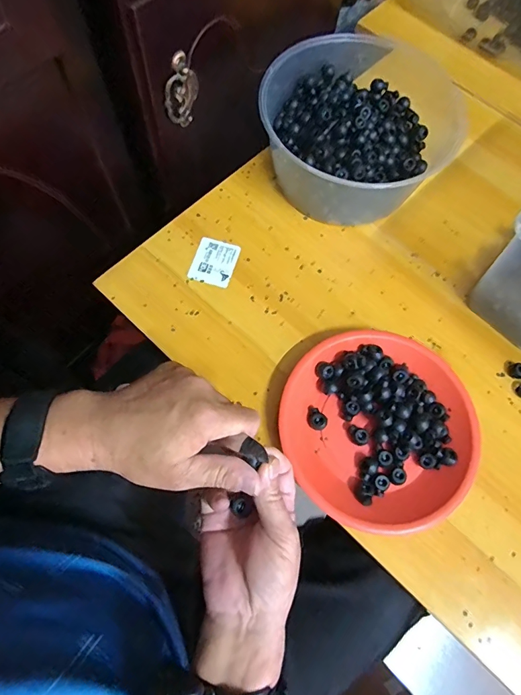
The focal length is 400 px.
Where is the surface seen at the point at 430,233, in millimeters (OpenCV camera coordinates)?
(216, -144, 513)

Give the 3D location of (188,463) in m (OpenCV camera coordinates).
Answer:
(-0.052, 0.084, 0.295)

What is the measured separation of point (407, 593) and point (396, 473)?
0.377 ft

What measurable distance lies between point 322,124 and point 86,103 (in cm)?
27.8

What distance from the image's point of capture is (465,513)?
0.399 metres

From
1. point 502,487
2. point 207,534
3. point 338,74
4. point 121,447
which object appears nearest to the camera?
point 121,447

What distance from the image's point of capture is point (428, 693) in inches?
28.79

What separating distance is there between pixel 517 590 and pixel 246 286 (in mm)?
407

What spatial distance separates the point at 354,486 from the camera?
0.396 meters

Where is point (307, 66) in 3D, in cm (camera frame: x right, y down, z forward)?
(5.7, -33.6, 48.5)

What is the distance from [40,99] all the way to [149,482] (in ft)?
1.320

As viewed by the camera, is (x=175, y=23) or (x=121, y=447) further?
(x=175, y=23)

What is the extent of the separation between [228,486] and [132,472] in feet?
0.229

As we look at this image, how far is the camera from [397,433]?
1.312ft

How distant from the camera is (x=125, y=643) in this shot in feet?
1.037

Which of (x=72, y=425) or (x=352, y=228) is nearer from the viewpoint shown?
(x=72, y=425)

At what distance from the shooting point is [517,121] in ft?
1.892

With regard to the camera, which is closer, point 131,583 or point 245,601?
point 245,601

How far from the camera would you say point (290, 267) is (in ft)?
1.594

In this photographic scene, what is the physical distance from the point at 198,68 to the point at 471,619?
0.651 meters

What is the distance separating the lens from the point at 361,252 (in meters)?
0.498

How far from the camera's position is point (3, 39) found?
34.9cm

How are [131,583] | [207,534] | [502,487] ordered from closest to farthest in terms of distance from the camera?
[207,534] < [131,583] < [502,487]
